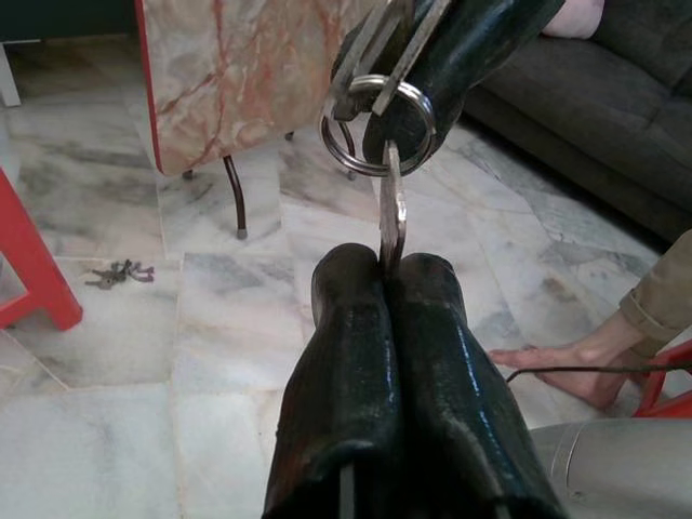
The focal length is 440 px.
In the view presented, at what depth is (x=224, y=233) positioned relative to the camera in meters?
1.09

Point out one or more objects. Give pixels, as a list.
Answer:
- metal ring [376,128]

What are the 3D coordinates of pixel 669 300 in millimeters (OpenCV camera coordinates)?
(619, 81, 838)

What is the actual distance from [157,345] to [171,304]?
0.10m

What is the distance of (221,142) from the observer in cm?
90.5

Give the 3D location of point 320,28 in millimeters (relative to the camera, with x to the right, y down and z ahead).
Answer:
(-64, -509, 963)

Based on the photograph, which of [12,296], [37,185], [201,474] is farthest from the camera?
[37,185]

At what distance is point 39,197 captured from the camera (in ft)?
3.34

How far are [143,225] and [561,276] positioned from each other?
4.129 ft

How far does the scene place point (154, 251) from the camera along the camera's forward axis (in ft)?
3.27

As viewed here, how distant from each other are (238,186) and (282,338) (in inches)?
14.84

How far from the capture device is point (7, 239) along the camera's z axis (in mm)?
646

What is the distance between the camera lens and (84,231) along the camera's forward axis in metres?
0.98

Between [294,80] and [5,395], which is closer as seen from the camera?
[5,395]

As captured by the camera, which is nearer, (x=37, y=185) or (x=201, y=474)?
(x=201, y=474)

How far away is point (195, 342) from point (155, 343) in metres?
0.07

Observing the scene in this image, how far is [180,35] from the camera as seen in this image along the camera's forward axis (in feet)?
2.32

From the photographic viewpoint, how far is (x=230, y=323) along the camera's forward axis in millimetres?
925
